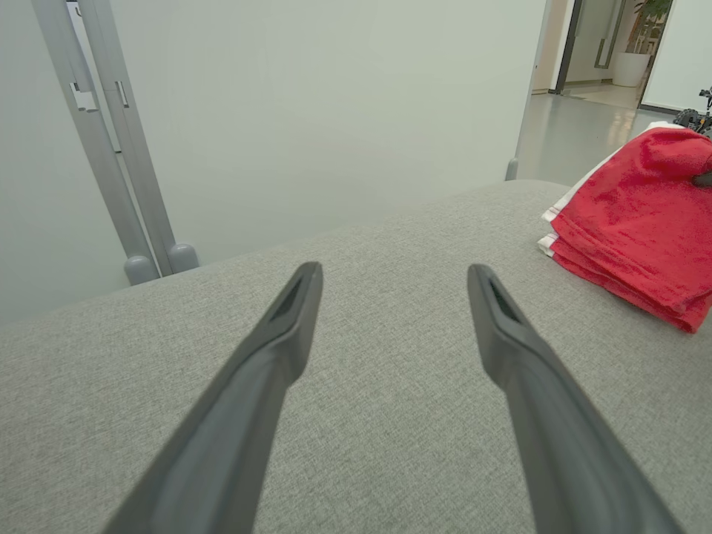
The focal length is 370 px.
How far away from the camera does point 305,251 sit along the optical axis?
1.270ft

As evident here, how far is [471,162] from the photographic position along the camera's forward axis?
99.6 cm

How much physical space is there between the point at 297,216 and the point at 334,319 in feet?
1.701

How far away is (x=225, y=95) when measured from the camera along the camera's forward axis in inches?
23.18

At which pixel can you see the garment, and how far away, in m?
[658, 215], 0.287 m

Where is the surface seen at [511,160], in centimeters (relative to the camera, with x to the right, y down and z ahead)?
(48.0, -32.9, 107.7)

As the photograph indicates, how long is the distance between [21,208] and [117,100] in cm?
20.1

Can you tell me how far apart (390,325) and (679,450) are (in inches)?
7.48

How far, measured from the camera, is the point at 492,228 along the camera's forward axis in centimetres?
41.9

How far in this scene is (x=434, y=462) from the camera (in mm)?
188

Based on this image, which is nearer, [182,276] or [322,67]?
[182,276]

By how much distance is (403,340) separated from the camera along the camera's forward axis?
0.260 meters

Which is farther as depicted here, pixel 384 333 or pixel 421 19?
pixel 421 19

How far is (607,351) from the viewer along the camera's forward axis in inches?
9.86

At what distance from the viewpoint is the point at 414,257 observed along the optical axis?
0.359 meters

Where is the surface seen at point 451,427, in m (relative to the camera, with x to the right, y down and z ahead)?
(0.054, 0.091, 0.203)

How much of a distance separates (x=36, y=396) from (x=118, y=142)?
1.433ft

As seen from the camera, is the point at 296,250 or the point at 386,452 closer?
the point at 386,452
